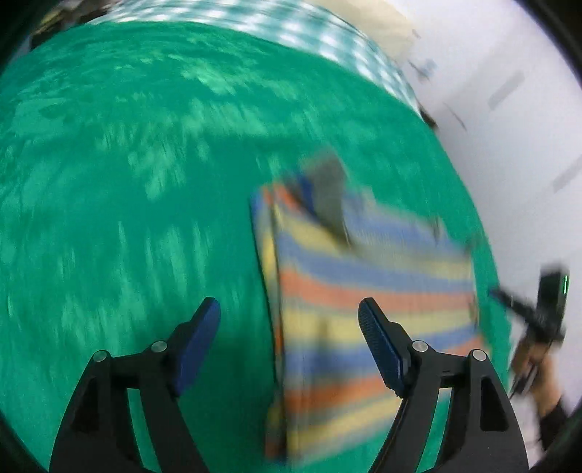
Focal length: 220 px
### Guess how far point <206, 247> is from the lens. Give it in metres. Leave out the unit.
0.16

### Guess how far point <450, 189> is from the lens. Give it in metres. Leave out the unit.
0.48

### Guess how far point <478, 274> is from the lens. Give it in metres. Leave out the unit.
0.36

### Guess how far point <339, 249> is from the lens. Give it in metres. Leave out the unit.
0.21

